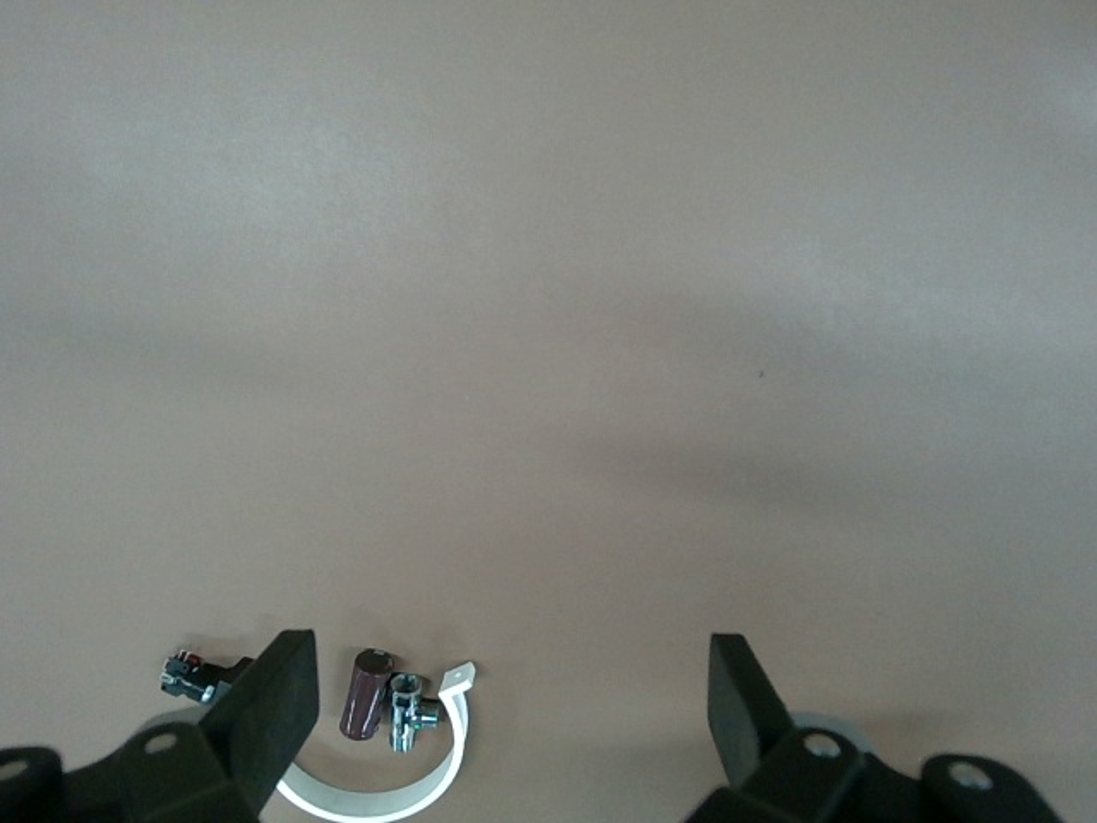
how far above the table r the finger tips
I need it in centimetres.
30.8 centimetres
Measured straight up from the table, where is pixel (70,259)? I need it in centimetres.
0.0 centimetres
